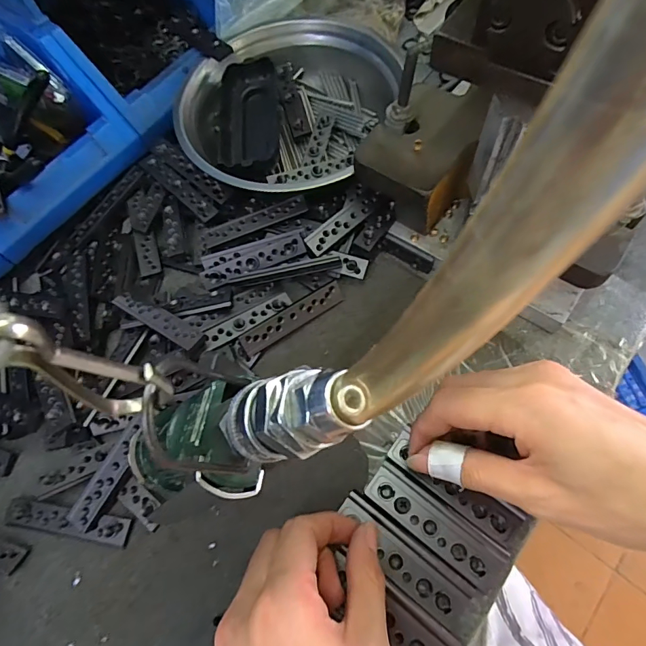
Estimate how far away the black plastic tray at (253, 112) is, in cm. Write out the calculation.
Opposite edges: (248, 60), (247, 169)
True size: about 9.6 cm
Apparent size = sqrt((248 - 247)^2 + (169 - 60)^2) = 109 px
Focal length: about 430 px
Depth = focal length * true size / apparent size = 430 * 9.6 / 109 = 37.9 cm
